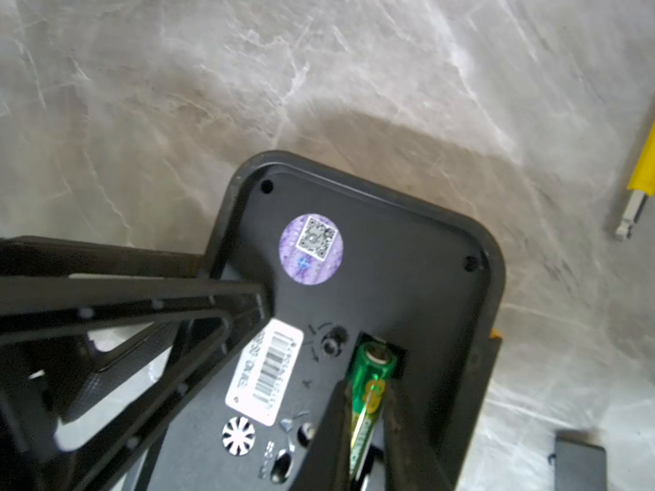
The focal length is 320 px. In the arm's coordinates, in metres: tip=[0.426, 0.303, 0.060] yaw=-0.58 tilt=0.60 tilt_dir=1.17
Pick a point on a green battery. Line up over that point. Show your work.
Green battery: pixel (372, 365)
Going straight down, the gripper lands at: (369, 389)
Gap right in the picture: about 0.001 m
Gap up in the picture: about 0.008 m
Picture right, in the arm's axes = (cos(yaw), sin(yaw)) = (cos(-0.58), sin(-0.58)) = (0.836, -0.548)
Picture up, in the arm's axes = (-sin(yaw), cos(yaw)) = (0.548, 0.836)
Move = gap right * picture right + gap up * picture up = 0.001 * (0.836, -0.548) + 0.008 * (0.548, 0.836) = (0.005, 0.006) m
Goal = tip + move = (0.426, 0.303) + (0.005, 0.006) = (0.431, 0.309) m
Length of the move = sqrt(0.005^2 + 0.006^2) = 0.008 m
Lined up before moving (within 0.02 m)? 0.008 < 0.02, so yes
